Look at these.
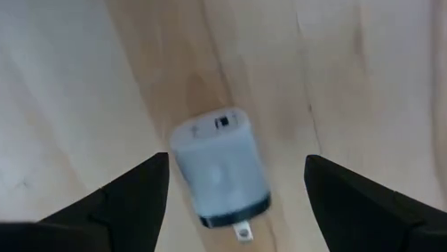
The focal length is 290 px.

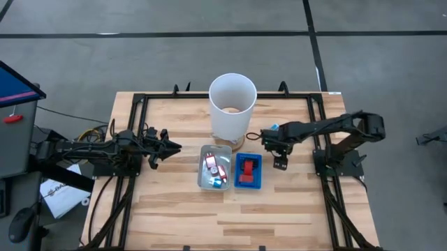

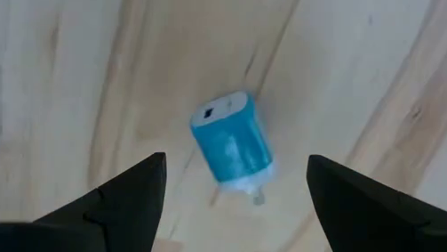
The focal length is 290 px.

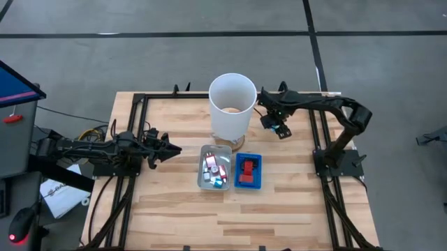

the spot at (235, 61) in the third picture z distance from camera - 13.7 cm
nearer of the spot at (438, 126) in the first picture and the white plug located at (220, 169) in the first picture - the white plug located at (220, 169) in the first picture
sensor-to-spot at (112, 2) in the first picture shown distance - 10.3 cm
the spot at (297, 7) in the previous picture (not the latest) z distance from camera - 13.0 cm
